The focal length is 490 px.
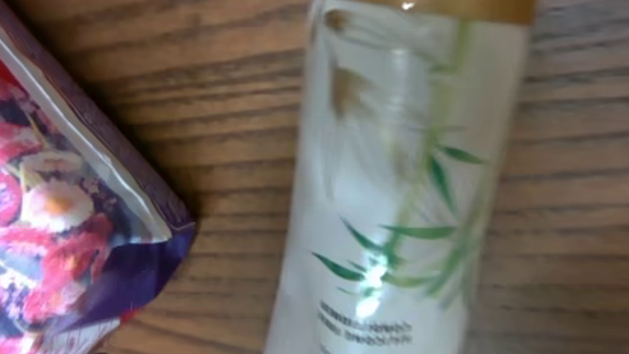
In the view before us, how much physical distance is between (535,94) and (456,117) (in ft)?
0.132

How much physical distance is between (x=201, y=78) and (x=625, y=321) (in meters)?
0.146

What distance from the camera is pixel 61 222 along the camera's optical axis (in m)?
0.117

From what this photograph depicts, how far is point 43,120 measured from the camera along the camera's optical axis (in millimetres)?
131

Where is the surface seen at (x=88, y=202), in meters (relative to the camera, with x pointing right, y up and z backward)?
(-0.054, -0.006, -0.124)

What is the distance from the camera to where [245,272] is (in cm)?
16.6

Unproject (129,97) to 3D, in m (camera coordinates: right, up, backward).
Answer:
(-0.059, 0.025, -0.165)

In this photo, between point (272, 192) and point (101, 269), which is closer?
point (101, 269)

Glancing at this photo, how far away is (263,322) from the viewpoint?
168 mm

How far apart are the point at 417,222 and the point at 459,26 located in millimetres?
42

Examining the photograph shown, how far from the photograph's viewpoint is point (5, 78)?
0.131 meters

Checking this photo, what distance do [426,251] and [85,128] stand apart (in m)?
0.098

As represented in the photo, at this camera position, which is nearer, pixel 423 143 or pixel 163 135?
pixel 423 143

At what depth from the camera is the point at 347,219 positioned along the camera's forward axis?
0.363ft

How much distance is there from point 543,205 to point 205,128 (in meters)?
0.104

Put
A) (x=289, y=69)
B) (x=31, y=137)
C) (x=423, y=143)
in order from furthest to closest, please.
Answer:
(x=289, y=69) → (x=31, y=137) → (x=423, y=143)

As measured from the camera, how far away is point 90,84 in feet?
0.553

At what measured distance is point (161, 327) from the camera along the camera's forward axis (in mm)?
181

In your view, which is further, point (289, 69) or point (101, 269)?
point (289, 69)

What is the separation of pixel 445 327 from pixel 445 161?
0.044 meters

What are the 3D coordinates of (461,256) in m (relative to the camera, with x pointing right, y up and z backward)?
(0.035, -0.019, -0.114)

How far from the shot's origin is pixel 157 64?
0.160 meters

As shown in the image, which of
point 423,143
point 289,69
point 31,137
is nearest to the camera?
point 423,143
